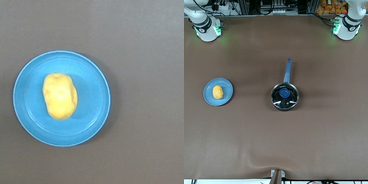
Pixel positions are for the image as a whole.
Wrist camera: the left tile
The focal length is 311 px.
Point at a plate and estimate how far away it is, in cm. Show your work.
Location: (97, 120)
Edge pixels: (13, 98), (110, 98)
Size in the image = 110 - 13 = 97 px
Physical size: about 20.1 cm
Distance from the camera = focal length * physical size / size in the image = 311 * 20.1 / 97 = 64.4 cm
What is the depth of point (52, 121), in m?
0.65
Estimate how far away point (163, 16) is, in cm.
62.7
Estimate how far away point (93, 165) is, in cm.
67.0
